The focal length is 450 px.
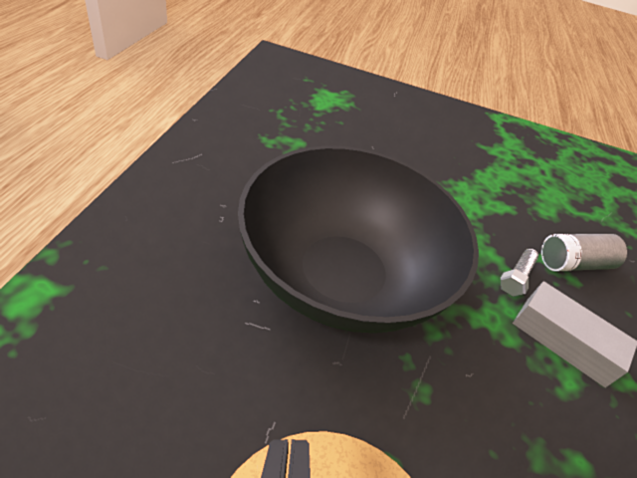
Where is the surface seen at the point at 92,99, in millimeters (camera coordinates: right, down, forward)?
(-839, -518, 1650)

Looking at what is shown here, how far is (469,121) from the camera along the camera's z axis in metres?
0.45

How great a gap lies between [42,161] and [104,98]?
0.41 m

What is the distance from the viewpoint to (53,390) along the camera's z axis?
0.21 metres

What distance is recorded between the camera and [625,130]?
2.24 meters

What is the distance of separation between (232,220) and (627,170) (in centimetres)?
39.4

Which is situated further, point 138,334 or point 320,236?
point 320,236

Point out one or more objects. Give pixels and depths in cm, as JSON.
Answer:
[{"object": "bowl", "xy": [356, 238], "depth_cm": 30.5}, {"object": "block", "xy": [576, 335], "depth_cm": 25.9}, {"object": "battery", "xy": [583, 252], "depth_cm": 30.7}, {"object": "bolt", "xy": [519, 276], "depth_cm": 29.1}]

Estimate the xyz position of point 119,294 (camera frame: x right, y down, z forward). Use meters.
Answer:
(-0.111, 0.031, 0.249)

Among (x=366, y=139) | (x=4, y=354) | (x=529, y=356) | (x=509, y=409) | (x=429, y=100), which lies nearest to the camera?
(x=4, y=354)

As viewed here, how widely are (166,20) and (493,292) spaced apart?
7.655 feet

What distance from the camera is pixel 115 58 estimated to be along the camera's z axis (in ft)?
6.16

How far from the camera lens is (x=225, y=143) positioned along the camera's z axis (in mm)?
360

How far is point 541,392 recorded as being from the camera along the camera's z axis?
0.25 meters

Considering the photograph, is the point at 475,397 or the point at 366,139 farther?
the point at 366,139

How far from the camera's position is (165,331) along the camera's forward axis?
238mm

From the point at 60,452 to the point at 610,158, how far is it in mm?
514

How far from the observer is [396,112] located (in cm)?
44.3
